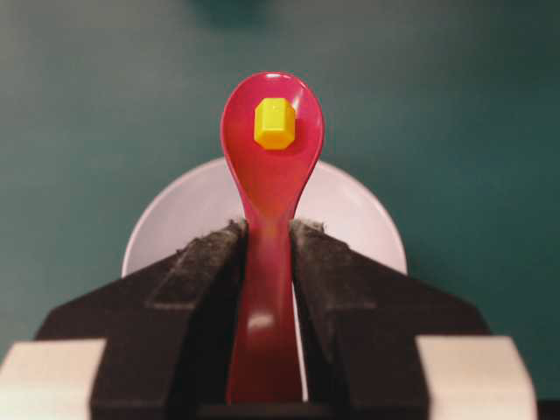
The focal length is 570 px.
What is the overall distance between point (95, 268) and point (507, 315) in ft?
0.888

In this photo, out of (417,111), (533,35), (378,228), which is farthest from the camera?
(533,35)

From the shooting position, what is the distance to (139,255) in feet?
1.044

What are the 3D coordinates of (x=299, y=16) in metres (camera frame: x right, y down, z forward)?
(0.022, -0.193, 0.543)

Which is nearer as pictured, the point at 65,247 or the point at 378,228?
the point at 378,228

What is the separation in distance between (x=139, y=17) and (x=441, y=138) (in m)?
0.305

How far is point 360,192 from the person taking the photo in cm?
33.9

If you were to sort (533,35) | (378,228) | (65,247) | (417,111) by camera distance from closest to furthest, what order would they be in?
(378,228), (65,247), (417,111), (533,35)

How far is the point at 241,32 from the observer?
0.529 metres

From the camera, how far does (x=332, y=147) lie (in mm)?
445

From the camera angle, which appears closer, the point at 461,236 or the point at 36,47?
the point at 461,236

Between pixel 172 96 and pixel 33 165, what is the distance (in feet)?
0.409

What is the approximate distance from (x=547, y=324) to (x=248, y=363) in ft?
0.899

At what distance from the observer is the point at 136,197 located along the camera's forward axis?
1.369ft

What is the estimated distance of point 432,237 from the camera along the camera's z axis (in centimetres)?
39.6

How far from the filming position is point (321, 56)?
20.03 inches

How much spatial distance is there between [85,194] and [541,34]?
16.92 inches

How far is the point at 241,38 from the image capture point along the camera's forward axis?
0.524 meters

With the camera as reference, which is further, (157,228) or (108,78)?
(108,78)

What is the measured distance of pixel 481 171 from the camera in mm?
431

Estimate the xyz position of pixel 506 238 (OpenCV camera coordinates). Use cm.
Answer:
(16.0, 1.4, 39.6)

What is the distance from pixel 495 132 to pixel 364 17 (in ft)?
0.576

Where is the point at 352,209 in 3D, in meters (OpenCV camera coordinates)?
(0.047, -0.005, 0.350)
